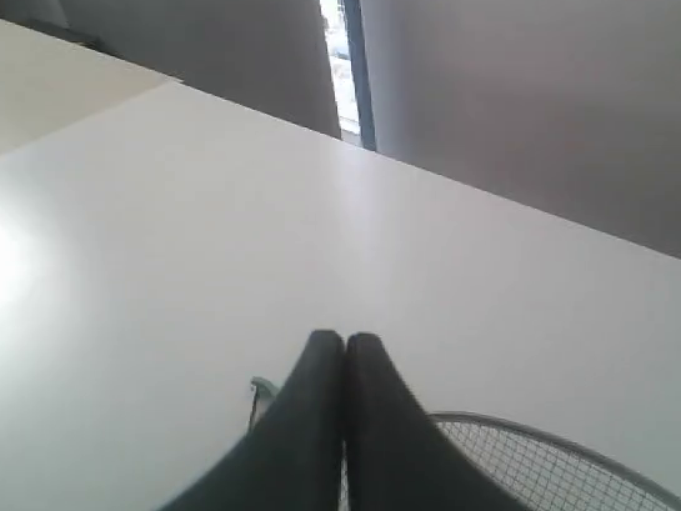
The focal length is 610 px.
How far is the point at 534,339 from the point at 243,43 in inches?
33.28

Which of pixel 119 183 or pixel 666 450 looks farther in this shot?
pixel 119 183

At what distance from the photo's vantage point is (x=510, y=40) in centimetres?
78.4

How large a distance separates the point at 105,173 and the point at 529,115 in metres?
0.625

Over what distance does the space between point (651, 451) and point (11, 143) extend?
1.075 meters

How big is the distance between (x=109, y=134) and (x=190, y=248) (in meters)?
0.420

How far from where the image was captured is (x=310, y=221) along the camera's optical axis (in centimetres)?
74.4

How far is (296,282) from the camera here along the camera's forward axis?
657mm

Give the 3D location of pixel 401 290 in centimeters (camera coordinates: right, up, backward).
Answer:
(6.2, -3.5, -62.2)

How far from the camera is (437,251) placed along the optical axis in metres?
0.661

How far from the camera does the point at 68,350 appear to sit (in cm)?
63.5

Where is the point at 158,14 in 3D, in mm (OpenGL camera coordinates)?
(-389, 515, -1295)

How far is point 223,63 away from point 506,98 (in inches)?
25.18

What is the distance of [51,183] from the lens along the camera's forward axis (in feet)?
3.071

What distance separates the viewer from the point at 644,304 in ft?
1.835

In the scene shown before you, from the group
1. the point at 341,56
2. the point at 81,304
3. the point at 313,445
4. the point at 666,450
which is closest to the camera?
the point at 313,445

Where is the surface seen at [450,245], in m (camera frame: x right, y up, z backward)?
(0.119, 0.011, -0.667)

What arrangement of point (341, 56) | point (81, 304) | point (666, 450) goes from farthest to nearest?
point (341, 56) > point (81, 304) > point (666, 450)

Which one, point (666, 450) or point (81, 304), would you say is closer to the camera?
point (666, 450)

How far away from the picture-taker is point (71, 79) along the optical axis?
129.5cm

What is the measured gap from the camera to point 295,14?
988mm

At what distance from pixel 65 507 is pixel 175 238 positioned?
343 millimetres

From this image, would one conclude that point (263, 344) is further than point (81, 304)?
No
